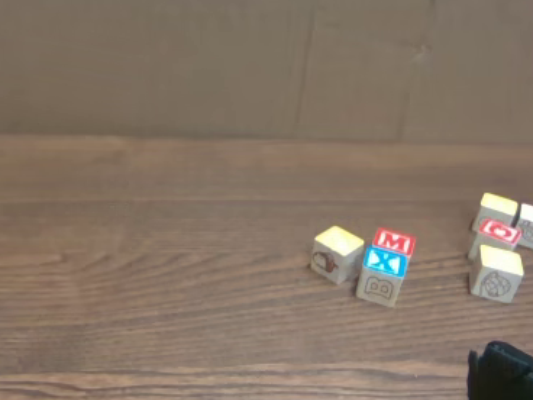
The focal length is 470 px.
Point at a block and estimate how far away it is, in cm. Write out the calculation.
Position in the image: (496, 276)
Edges: (490, 299), (502, 250)
Size in the image = √((502 - 490)² + (299 - 250)²) = 50 px
True size ≈ 4.0 cm
Distance from the camera = focal length × true size / size in the image = 470 × 4.0 / 50 = 37.6 cm
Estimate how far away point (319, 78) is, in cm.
60.1
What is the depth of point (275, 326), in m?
0.334
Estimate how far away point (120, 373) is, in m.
0.292
